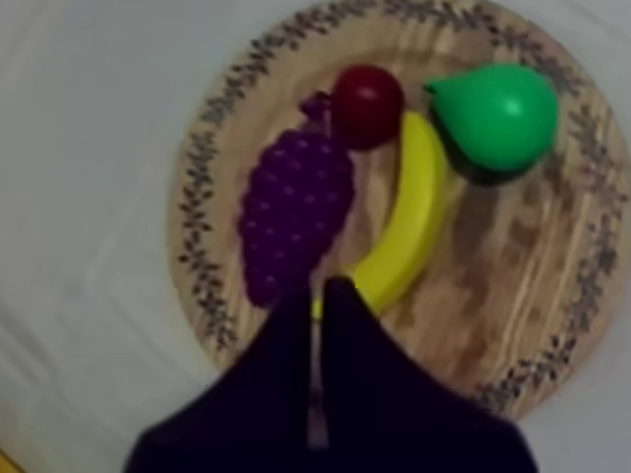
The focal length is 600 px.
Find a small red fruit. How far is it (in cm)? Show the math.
Location: (368, 91)
Opposite edges: (367, 65), (367, 148)
Size in pixels = 148 - 65 = 83 px
True size ≈ 5.7 cm
Depth = focal length × true size / size in pixels = 600 × 5.7 / 83 = 41.2 cm
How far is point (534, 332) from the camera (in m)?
0.360
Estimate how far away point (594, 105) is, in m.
0.378
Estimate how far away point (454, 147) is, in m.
0.405
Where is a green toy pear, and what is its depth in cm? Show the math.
Location: (494, 103)
Opposite edges: (484, 66), (512, 170)
Size in pixels = √((512 - 484)² + (170 - 66)²) = 108 px
True size ≈ 6.7 cm
Depth = focal length × true size / size in pixels = 600 × 6.7 / 108 = 37.2 cm
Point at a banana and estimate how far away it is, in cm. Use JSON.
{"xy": [383, 275], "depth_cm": 36.4}
